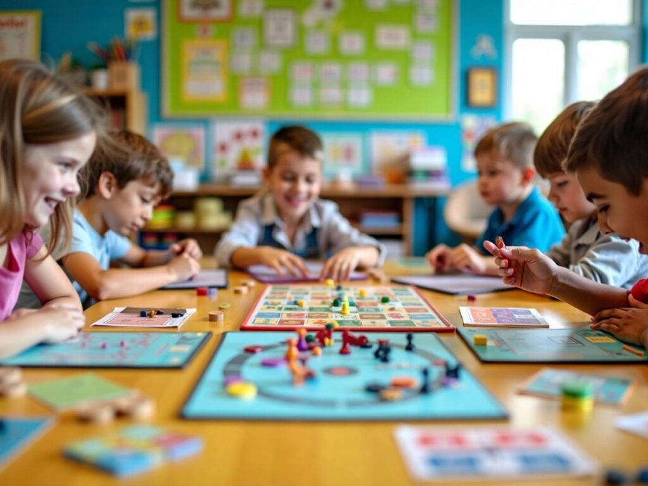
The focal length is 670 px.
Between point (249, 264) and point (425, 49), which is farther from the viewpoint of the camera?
point (425, 49)

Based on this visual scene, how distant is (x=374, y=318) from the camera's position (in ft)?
3.77

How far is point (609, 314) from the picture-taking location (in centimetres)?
109

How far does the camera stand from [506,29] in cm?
441

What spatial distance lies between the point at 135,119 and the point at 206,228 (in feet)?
2.74

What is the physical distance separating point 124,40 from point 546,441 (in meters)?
4.27

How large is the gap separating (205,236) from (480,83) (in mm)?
2045

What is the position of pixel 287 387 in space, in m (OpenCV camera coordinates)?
(-0.04, 0.16, 0.75)

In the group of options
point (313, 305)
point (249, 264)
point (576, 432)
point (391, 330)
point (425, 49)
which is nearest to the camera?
point (576, 432)

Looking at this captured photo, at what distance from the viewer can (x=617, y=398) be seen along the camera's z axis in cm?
73

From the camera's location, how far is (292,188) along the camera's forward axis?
2.13m

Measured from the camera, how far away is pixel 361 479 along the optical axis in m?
0.55

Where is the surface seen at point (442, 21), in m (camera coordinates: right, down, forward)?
(0.76, -1.43, 4.31)

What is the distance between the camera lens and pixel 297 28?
14.1ft

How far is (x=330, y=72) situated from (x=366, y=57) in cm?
25

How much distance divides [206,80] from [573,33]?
2455 millimetres

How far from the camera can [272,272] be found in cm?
177

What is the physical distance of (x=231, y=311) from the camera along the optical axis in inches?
48.3

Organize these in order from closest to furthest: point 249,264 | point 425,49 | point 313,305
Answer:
1. point 313,305
2. point 249,264
3. point 425,49

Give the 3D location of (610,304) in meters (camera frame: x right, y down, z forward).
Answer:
(0.52, 0.11, 1.20)

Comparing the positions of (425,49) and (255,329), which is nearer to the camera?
(255,329)

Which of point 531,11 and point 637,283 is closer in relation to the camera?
point 637,283

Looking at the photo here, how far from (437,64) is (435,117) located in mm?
337
